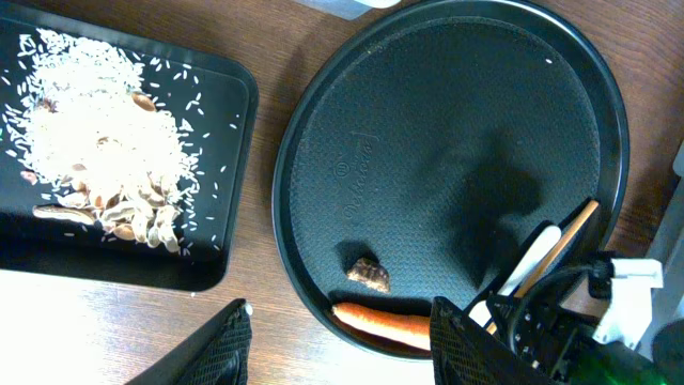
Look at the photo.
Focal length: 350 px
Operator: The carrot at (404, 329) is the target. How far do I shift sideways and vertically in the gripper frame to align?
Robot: 62 mm right, 204 mm down
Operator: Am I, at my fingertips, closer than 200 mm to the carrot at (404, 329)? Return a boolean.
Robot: false
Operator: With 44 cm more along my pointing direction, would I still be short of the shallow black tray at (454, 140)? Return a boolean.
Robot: false
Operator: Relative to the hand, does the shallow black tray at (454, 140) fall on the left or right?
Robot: right
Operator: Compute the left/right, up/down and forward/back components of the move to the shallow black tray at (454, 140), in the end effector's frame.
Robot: 107 mm right, 29 mm down, 250 mm forward
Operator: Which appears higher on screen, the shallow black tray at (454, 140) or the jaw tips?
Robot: the shallow black tray at (454, 140)
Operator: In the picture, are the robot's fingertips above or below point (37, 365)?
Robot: above
